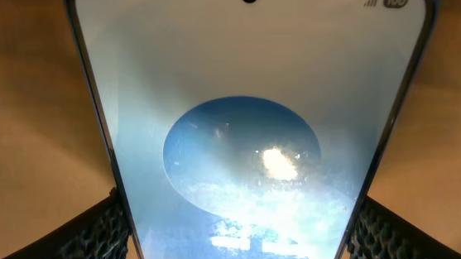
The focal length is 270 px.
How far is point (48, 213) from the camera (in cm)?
9.9
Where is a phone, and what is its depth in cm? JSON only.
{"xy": [250, 60], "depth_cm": 6.3}
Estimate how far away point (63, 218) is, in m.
0.101
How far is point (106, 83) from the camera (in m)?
0.066
